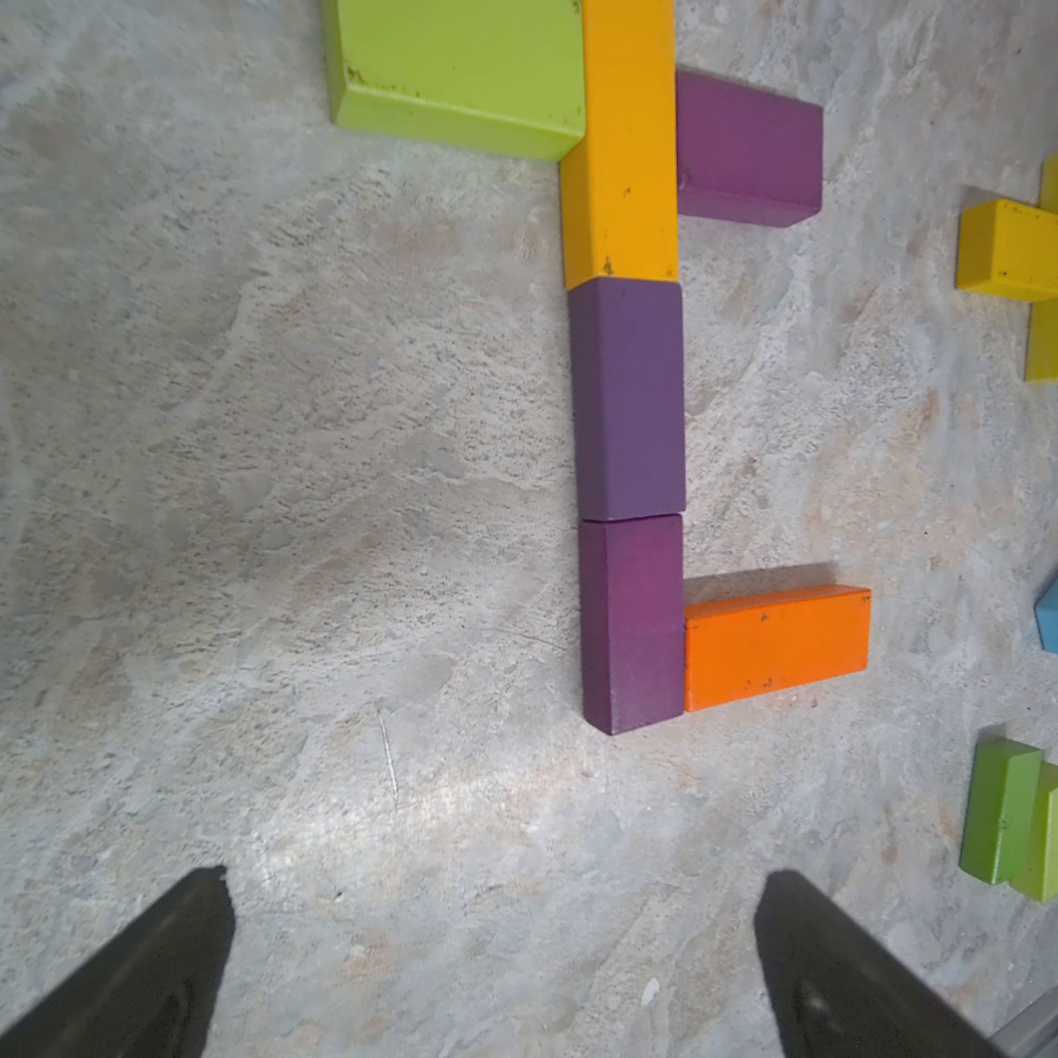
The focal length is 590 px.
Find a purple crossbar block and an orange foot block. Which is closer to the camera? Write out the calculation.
Purple crossbar block: pixel (625, 314), depth ≈ 15.6 cm
Orange foot block: pixel (778, 641), depth ≈ 19.4 cm
Compare the depths: 15.6 < 19.4
Answer: purple crossbar block
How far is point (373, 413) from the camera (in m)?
0.144
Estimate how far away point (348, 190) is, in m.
0.137
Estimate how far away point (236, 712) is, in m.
0.138
